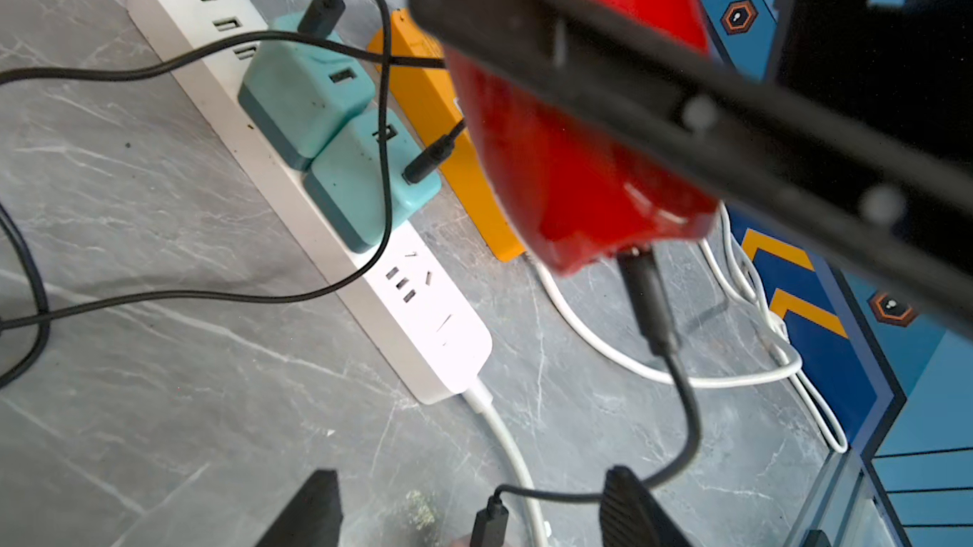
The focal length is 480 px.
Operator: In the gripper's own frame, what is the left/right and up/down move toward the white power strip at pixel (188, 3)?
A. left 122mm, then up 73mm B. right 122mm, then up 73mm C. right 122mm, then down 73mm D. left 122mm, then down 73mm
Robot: A
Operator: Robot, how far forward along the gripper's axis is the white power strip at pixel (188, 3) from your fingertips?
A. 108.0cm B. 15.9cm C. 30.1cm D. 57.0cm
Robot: B
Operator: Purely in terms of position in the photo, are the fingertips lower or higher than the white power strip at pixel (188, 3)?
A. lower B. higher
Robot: A
